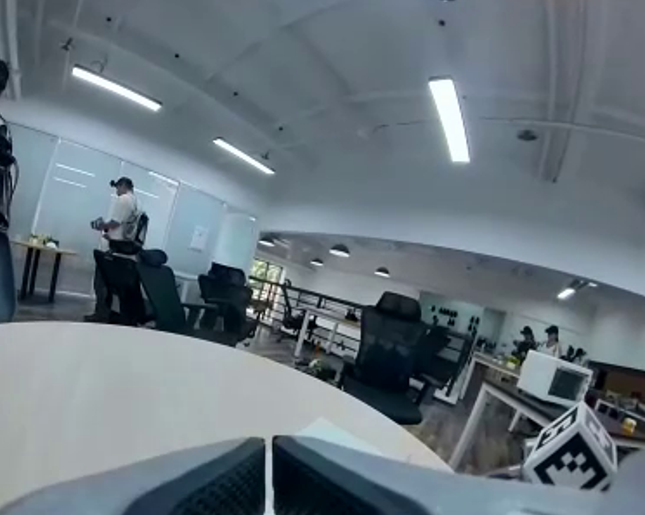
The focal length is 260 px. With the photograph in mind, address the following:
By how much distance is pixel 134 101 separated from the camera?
338.5cm

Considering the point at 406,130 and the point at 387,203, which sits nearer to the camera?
the point at 406,130

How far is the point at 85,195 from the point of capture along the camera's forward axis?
2.993 meters

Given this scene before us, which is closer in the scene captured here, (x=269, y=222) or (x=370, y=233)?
(x=370, y=233)

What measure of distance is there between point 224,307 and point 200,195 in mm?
3369

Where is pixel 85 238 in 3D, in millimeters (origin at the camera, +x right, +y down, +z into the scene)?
(-3526, -465, 3037)

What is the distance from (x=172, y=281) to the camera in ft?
6.172

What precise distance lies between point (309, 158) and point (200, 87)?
253.1cm

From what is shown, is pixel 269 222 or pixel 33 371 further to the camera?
pixel 269 222

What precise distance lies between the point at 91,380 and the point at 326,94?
13.449 ft

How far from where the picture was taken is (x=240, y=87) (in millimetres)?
3612

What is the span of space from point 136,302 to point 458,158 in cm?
348.7

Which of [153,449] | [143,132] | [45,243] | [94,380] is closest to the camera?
[153,449]

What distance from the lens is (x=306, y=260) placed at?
5.914m

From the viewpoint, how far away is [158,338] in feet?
1.968

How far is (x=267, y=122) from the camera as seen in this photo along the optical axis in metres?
4.437

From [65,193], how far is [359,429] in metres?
4.600

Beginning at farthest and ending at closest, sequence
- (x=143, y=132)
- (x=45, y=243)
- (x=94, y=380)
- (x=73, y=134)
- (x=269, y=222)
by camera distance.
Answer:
(x=269, y=222) > (x=143, y=132) > (x=73, y=134) > (x=45, y=243) > (x=94, y=380)

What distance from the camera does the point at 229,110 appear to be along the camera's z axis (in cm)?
380.4

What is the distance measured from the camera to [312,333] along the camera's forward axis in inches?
179.49

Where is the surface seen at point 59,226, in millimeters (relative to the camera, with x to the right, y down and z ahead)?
(-3727, -667, 2700)

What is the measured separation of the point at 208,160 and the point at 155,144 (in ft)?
3.560

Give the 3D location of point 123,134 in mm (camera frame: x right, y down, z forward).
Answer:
(-2999, -2134, 3357)
